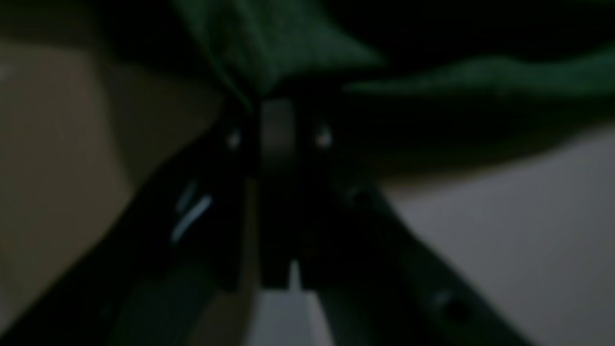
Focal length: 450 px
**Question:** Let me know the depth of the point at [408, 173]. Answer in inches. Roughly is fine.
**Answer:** 5 inches from the camera.

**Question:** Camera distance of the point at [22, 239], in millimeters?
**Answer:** I'd estimate 109 millimeters.

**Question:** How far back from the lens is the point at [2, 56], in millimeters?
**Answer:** 118 millimeters.

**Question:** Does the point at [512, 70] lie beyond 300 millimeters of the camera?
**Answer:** nope

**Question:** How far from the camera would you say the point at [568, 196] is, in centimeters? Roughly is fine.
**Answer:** 15 centimeters.

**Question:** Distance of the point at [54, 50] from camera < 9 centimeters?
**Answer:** nope

